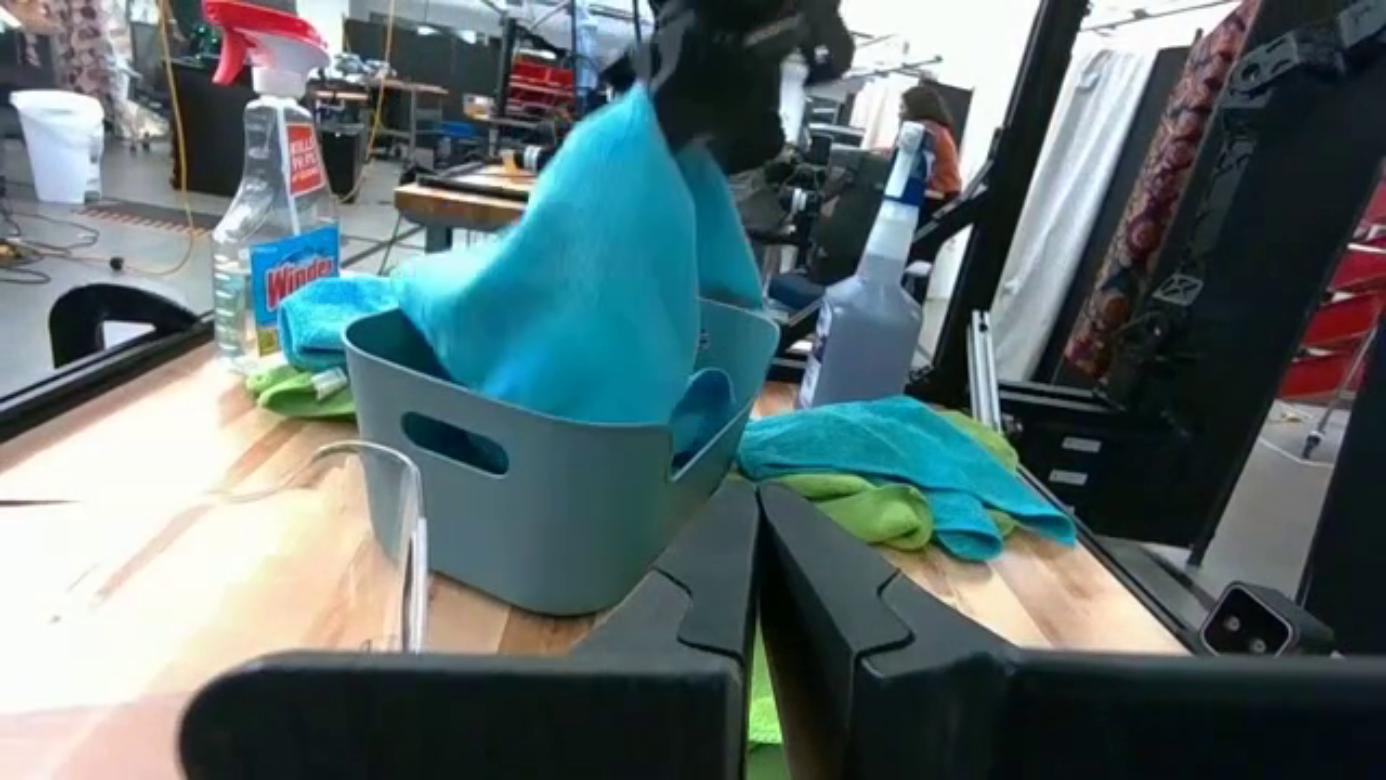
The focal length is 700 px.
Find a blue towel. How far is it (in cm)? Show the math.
Position in the image: (882, 440)
Endpoints: (771, 416), (1072, 528)
Size in pixels = sqrt((1072 - 771)^2 + (528 - 416)^2) = 321 px
True size ≈ 24.4 cm
Depth = focal length * true size / size in pixels = 700 * 24.4 / 321 = 53.2 cm
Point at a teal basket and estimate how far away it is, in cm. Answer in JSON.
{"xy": [559, 499], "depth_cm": 34.6}
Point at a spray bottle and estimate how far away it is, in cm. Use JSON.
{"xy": [276, 241], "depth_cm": 54.2}
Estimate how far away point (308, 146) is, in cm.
55.0
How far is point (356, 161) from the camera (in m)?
5.401
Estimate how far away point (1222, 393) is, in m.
2.148
